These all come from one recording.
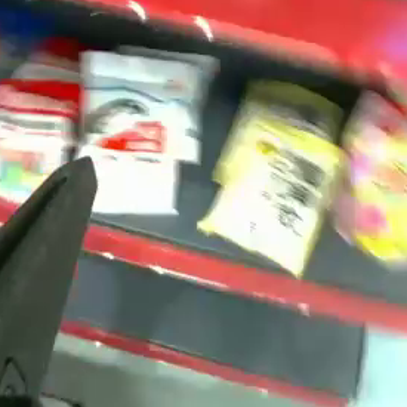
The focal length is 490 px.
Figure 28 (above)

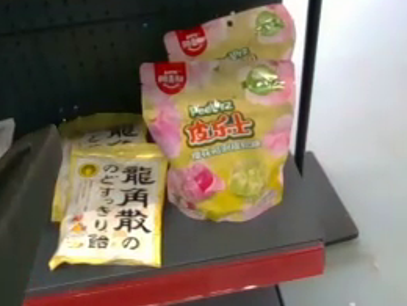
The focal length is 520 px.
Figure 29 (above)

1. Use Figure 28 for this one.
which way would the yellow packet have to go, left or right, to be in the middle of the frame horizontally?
left
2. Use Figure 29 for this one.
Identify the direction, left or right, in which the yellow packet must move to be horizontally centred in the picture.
right
